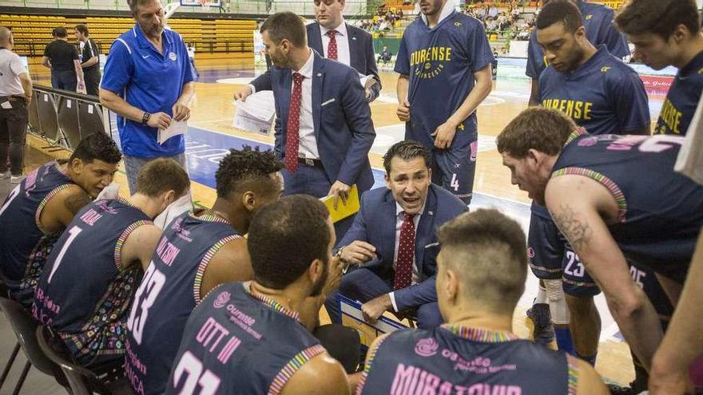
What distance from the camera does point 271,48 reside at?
3193 mm

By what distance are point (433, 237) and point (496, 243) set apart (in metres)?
1.35

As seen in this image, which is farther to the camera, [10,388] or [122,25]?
[122,25]

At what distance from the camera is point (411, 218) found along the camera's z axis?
2740mm

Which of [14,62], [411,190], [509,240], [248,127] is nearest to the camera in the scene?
[509,240]

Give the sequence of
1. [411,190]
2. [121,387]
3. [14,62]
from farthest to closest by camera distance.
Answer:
[14,62] → [411,190] → [121,387]

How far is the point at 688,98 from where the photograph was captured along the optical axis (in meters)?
2.14

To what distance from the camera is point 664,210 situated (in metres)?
1.59

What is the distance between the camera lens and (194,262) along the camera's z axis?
193cm

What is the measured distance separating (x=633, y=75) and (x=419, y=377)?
2197 millimetres

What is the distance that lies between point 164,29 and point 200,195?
2451mm

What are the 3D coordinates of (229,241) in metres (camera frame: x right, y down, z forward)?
(-0.44, 0.16, 2.00)

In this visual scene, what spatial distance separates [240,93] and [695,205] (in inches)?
113

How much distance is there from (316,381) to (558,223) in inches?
34.5

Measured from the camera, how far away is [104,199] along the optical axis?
96.3 inches

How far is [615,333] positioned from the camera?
3244mm

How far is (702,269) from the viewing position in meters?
1.17

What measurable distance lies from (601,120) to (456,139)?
2.89ft

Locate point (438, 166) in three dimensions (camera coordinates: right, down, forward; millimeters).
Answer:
(559, -199, 3508)

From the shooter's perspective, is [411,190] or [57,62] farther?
[57,62]

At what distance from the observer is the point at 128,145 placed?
149 inches

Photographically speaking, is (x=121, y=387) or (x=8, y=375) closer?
(x=121, y=387)

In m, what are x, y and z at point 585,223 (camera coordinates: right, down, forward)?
(0.68, 0.08, 1.58)
